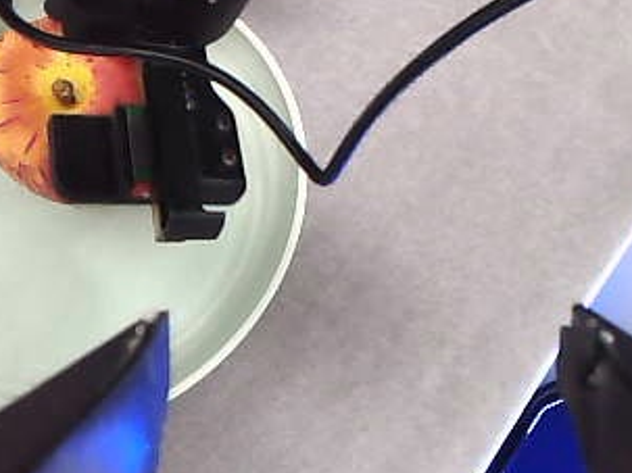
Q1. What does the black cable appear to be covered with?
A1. Rubber or plastic

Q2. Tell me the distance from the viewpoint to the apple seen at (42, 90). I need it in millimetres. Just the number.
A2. 344

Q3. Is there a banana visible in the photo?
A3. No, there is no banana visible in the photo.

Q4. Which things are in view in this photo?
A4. The photo shows a red and yellow fruit, a pale green round dish, black robotic gripper parts, a black cable, a grey surface and a blue object at the lower right.

